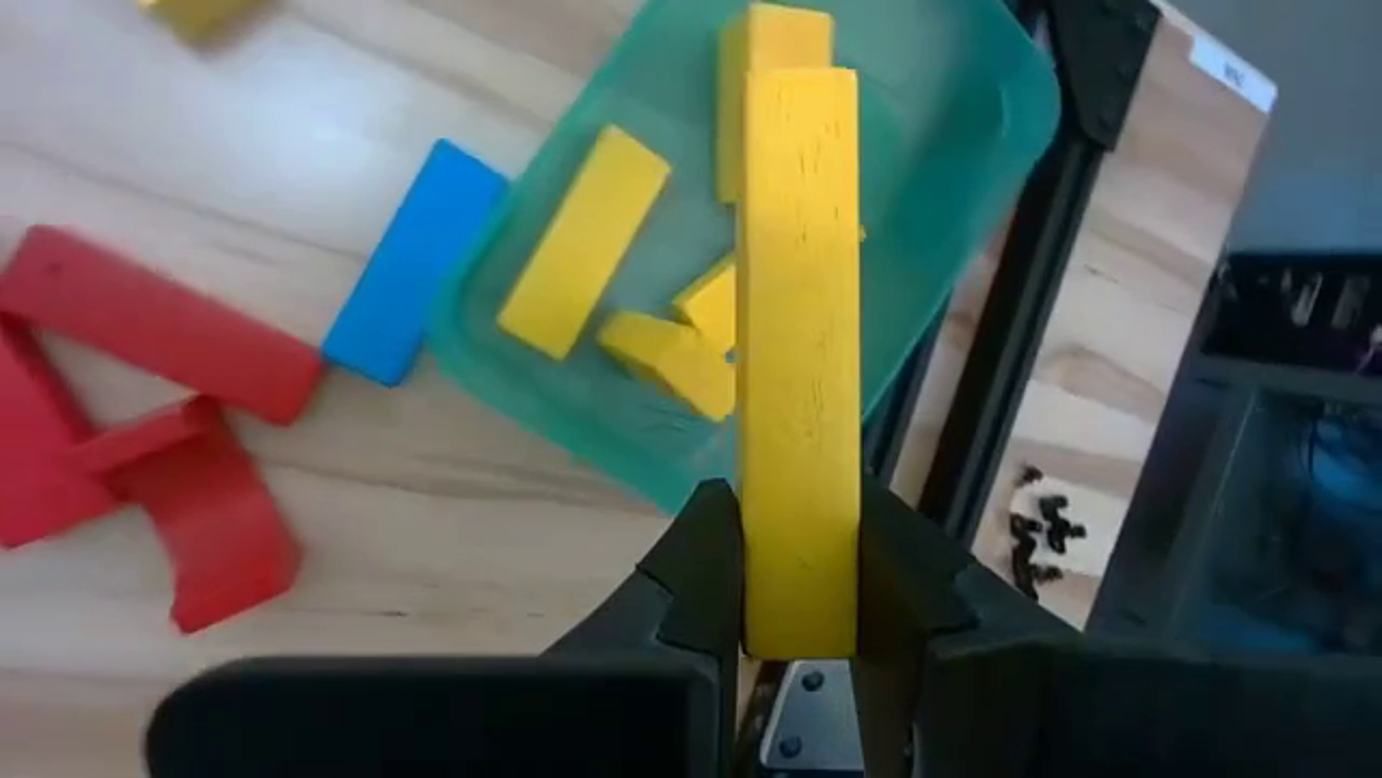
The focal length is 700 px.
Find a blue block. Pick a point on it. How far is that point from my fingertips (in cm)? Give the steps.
Where the fingertips would meet: pixel (769, 513), depth ≈ 10.9 cm
Blue block: pixel (372, 344), depth ≈ 21.2 cm
Forward = object depth - fingertip depth = 21.2 - 10.9 = 10.3 cm
Right of the fingertips ≈ -11.1 cm
Down from the fingertips ≈ -3.4 cm
Straight-line distance = √(forward² + right² + down²) = √(10.3² + (-11.1)² + (-3.4)²) = 15.5 cm
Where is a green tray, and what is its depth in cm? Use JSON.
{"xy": [957, 78], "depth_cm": 25.9}
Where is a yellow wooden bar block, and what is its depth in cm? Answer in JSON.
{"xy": [780, 35], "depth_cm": 22.3}
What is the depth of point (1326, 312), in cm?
134.6
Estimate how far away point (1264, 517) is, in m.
1.465
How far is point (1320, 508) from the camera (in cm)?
152.7
